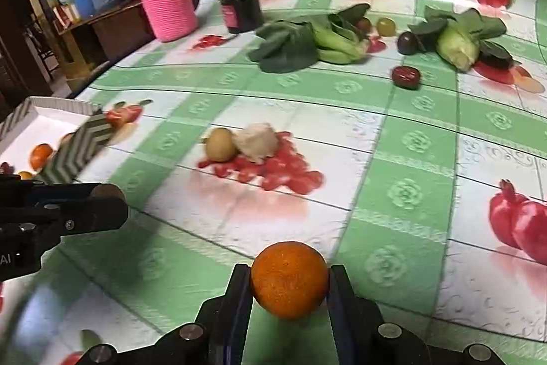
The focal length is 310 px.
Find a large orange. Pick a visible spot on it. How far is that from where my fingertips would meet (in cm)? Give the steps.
Where the fingertips would meet: at (290, 279), depth ~ 12.9 cm
Large orange: at (288, 273), depth ~ 10.6 cm
Ahead = object depth - fingertip depth = 10.6 - 12.9 = -2.3 cm
Right of the fingertips ~ -0.1 cm
Down from the fingertips ~ -0.9 cm
Total distance = sqrt(ahead**2 + right**2 + down**2) = sqrt((-2.3)**2 + (-0.1)**2 + (-0.9)**2) = 2.5 cm
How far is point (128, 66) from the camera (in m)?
0.410
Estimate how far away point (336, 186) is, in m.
0.187
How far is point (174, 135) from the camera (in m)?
0.252
